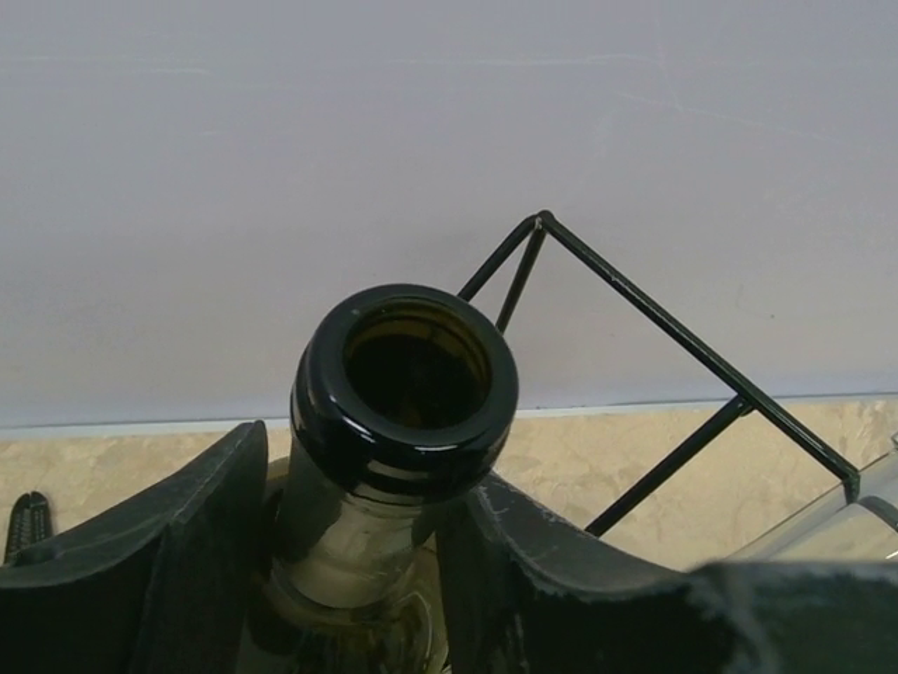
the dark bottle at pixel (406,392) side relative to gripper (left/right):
right
